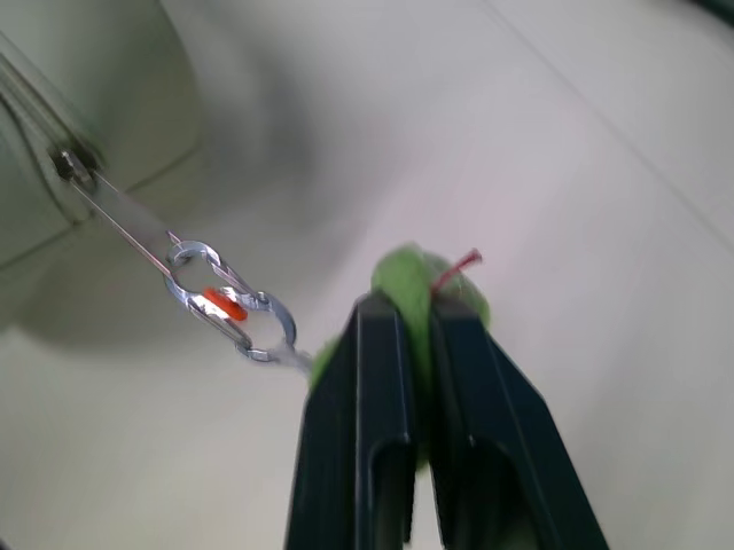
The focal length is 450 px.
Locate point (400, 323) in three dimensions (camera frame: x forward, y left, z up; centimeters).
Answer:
(7.4, -0.6, -0.8)

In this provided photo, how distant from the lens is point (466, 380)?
0.065 meters

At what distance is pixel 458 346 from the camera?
69mm

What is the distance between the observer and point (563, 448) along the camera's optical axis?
2.44 inches

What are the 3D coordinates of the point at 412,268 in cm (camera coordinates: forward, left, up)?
(8.7, -1.0, 0.1)

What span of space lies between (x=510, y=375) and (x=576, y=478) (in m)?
0.016

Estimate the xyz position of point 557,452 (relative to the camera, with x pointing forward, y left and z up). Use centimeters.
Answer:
(6.1, -2.7, -2.4)

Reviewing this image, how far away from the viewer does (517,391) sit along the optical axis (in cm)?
6.6

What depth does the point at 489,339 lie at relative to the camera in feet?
0.230

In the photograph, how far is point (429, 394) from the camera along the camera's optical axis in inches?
2.82

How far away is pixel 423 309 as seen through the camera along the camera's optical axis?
0.260 feet

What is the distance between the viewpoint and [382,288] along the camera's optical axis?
86 millimetres

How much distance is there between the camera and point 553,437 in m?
0.062
